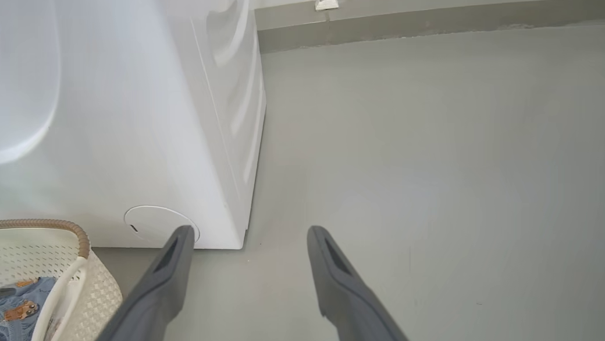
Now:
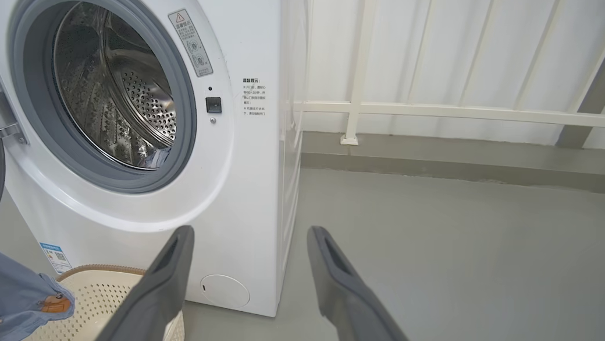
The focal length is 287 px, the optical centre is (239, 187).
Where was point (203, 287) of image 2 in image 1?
[132, 227]
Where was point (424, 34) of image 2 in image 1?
out of view
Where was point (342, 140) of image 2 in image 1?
[318, 5]
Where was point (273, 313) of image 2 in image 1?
[238, 244]
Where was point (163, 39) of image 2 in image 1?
out of view
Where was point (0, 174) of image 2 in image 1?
out of view
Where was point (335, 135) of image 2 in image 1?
[309, 3]
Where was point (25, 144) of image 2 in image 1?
out of view
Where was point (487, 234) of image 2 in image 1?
[520, 91]
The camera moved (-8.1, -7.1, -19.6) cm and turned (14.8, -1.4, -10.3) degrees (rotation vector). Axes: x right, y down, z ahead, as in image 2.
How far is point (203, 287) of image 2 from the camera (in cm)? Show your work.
In image 1: (132, 227)
Lens distortion: small
Corrected for the turn = (132, 227) rotated by (-14.8, 1.4, 10.3) degrees = (121, 285)
Disparity in x = 121 − 203 = -82 px
Pixels from centre = 121 − 239 = -118 px
Depth = (focal length × move right − pixels from centre × move ahead) ÷ disparity = (287 × (-8.1) − (-118) × (-19.6)) ÷ (-82) = (-2324.7 − 2312.8) ÷ (-82) = -4637.5 ÷ (-82) = 56.6 cm
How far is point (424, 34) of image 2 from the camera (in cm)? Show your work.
In image 1: out of view, so can't triangulate
Depth by eye ≈ 89.1 cm
